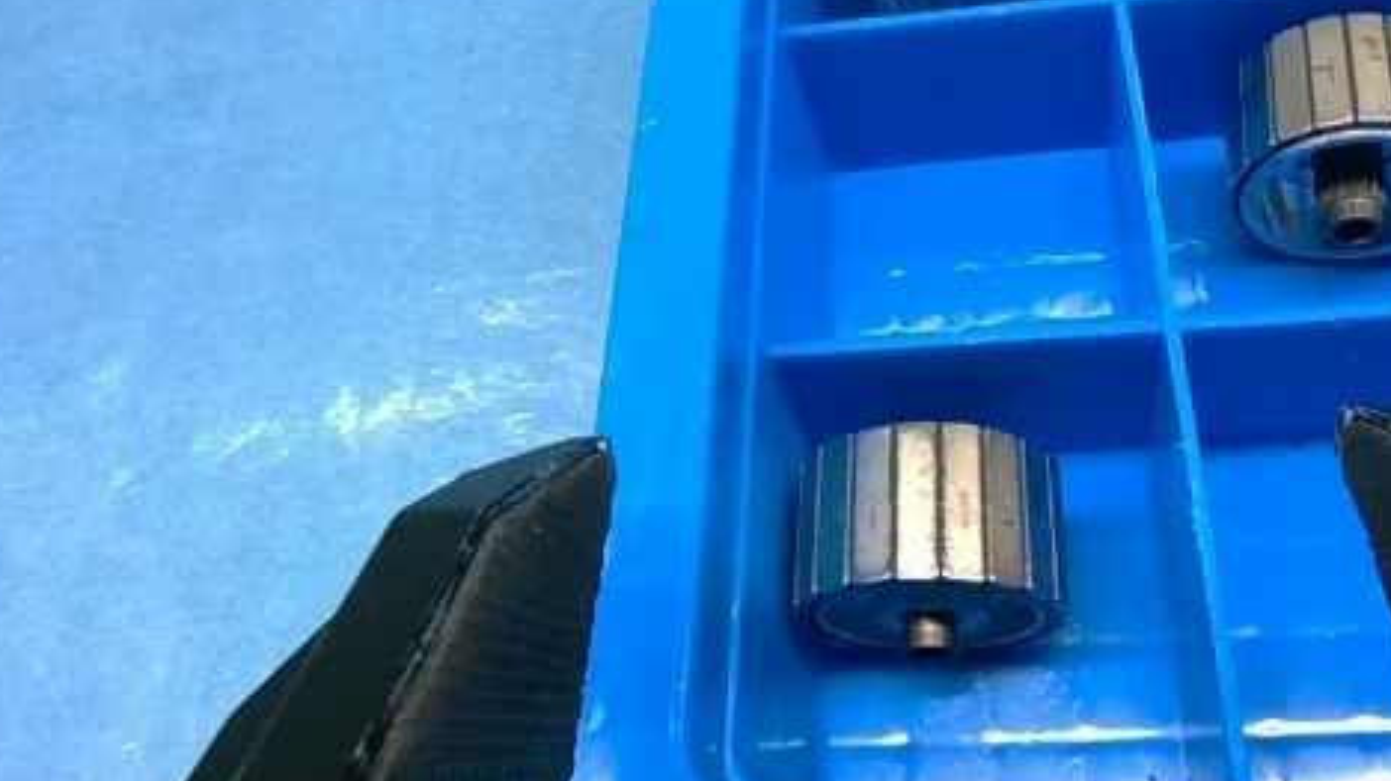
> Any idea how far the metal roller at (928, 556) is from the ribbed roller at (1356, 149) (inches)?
3.2 inches
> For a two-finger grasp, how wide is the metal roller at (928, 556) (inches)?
1.2 inches
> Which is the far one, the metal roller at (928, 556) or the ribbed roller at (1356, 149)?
the ribbed roller
